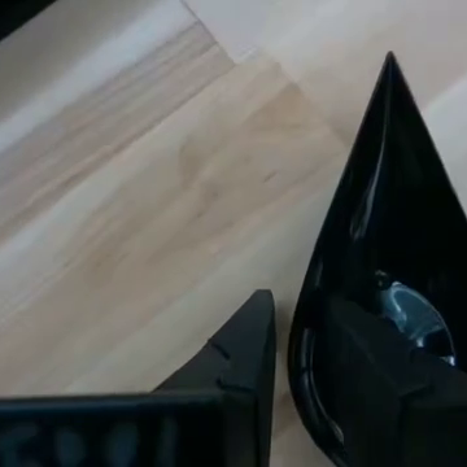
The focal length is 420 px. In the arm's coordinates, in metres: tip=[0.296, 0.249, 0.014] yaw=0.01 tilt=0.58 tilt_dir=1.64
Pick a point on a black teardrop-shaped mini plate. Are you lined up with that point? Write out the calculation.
Black teardrop-shaped mini plate: pixel (404, 221)
Spot straight below the gripper: (303, 310)
Offset right in the picture ≈ 0.022 m
Offset up in the picture ≈ 0.019 m
Picture right, in the arm's axes = (cos(yaw), sin(yaw)) = (cos(0.01), sin(0.01)) = (1.000, 0.010)
Picture up, in the arm's axes = (-sin(yaw), cos(yaw)) = (-0.010, 1.000)
Move = offset right * picture right + offset up * picture up = 0.022 * (1.000, 0.010) + 0.019 * (-0.010, 1.000) = (0.022, 0.019) m
Target = tip + move = (0.296, 0.249) + (0.022, 0.019) = (0.318, 0.268) m
Length of the move = sqrt(0.022^2 + 0.019^2) = 0.029 m
Lined up (within 0.02 m)? 0.029 >= 0.02, so no
